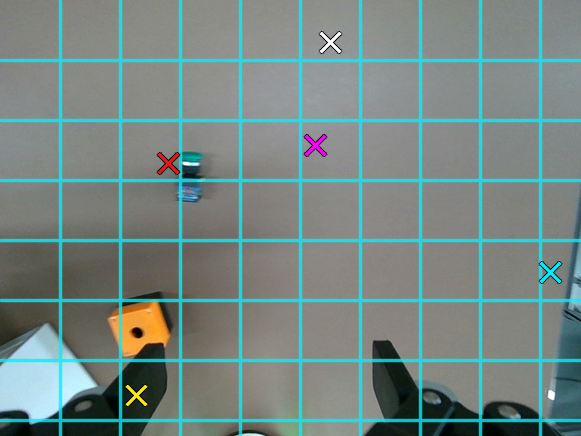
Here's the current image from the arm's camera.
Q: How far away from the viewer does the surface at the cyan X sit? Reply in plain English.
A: That's 0.696m.
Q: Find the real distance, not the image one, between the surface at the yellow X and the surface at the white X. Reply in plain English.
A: roughly 0.567m
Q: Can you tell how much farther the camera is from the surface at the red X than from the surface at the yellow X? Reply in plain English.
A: by 0.463m
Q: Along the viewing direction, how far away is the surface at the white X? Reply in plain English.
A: It's about 0.557m away.
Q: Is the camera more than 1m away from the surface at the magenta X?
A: no
